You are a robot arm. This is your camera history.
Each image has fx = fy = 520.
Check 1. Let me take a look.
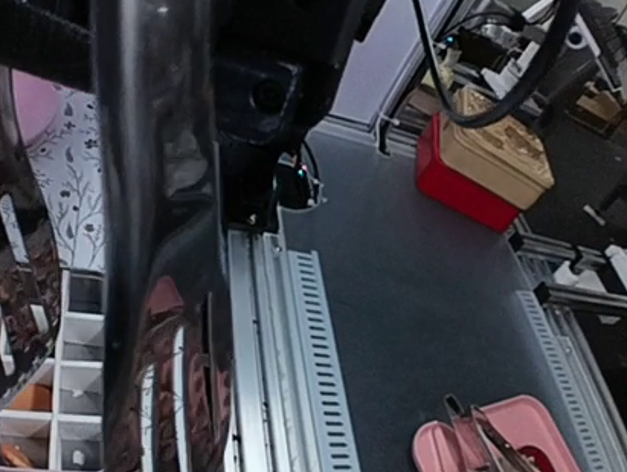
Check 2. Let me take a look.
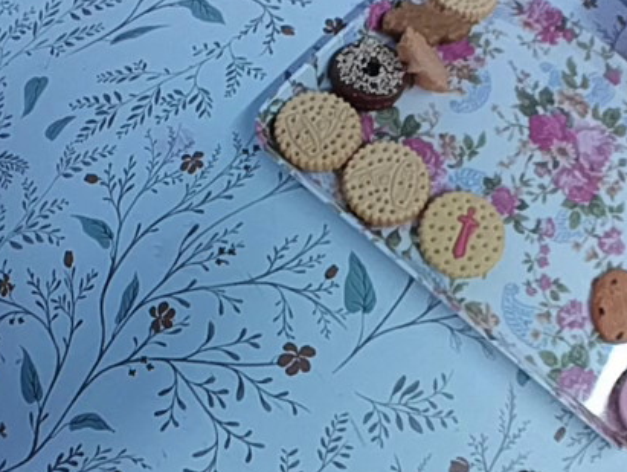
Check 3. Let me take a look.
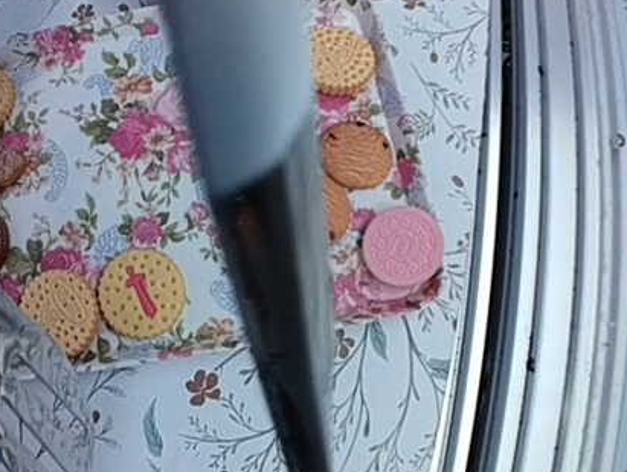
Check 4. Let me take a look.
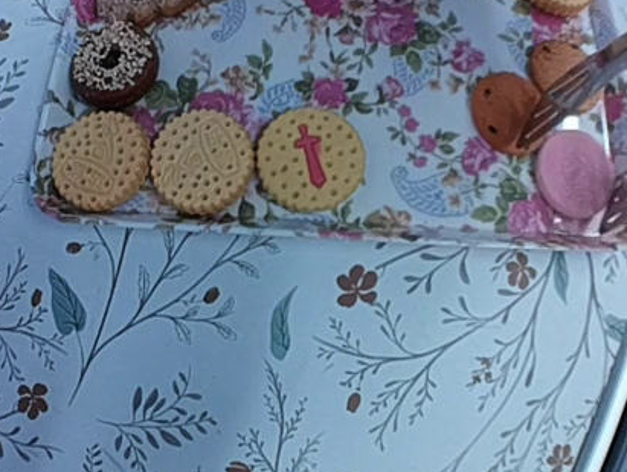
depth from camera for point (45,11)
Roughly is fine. approximately 0.25m
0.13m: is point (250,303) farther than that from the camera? yes
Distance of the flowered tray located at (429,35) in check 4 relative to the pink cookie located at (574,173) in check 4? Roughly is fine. approximately 0.10m
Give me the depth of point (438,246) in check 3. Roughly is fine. approximately 0.28m
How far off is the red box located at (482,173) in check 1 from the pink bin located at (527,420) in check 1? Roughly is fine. approximately 0.39m
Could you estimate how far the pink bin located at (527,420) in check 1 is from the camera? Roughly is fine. approximately 0.55m
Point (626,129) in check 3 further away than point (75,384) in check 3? yes
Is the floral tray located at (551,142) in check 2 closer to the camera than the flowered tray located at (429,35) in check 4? no
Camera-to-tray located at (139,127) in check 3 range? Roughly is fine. approximately 0.29m
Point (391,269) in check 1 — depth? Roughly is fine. approximately 0.66m
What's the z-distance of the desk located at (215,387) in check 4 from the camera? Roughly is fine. approximately 0.22m
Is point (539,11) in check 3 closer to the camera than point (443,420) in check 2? no
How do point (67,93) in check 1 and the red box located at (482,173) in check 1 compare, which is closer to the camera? point (67,93) in check 1
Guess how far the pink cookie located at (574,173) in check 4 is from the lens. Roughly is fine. approximately 0.23m
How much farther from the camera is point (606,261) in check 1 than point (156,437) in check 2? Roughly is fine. 0.67m
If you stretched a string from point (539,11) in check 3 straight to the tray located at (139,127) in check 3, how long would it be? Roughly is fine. approximately 0.30m
